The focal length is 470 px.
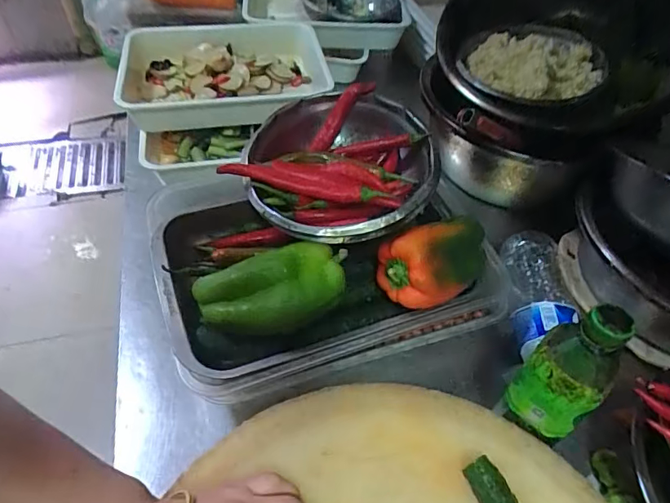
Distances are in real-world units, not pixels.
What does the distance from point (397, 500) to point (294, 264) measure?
8.47 inches

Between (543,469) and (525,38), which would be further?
(525,38)

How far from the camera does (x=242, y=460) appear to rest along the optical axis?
38.9 centimetres

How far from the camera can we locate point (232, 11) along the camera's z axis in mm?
880

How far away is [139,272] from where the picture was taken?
1.905ft

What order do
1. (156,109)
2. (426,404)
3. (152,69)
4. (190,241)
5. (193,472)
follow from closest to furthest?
(193,472)
(426,404)
(190,241)
(156,109)
(152,69)

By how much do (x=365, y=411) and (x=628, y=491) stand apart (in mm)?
249

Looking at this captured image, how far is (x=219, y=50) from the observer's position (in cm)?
76.0

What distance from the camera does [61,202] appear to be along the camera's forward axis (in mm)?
1748

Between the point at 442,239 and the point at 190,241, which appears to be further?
the point at 190,241

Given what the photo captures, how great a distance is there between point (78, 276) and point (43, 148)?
0.74 meters

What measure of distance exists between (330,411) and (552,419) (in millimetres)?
185

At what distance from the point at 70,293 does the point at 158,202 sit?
121.0 centimetres

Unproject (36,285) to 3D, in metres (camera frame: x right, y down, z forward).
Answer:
(-0.970, 0.110, 1.537)

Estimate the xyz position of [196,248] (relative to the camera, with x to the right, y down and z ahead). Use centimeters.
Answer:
(-15.5, -0.3, 52.8)

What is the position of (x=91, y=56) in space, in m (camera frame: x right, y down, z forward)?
(-1.160, -0.928, 2.258)

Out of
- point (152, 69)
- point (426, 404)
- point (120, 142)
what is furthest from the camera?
point (120, 142)

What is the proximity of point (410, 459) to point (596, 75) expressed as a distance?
1.817 ft

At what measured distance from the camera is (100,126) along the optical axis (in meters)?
2.17

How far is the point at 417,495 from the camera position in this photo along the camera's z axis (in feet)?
1.28

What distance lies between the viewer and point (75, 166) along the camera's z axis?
1.92 meters

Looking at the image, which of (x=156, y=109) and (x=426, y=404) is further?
(x=156, y=109)

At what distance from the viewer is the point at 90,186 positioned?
6.021 ft
